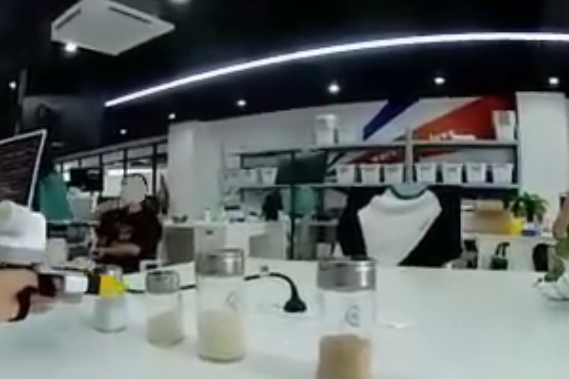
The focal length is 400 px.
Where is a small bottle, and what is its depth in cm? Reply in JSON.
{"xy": [345, 279], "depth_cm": 34.7}
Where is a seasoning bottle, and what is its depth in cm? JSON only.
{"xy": [217, 269], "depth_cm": 42.0}
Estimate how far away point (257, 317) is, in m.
0.620
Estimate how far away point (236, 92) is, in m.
5.537
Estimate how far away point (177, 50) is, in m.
4.171
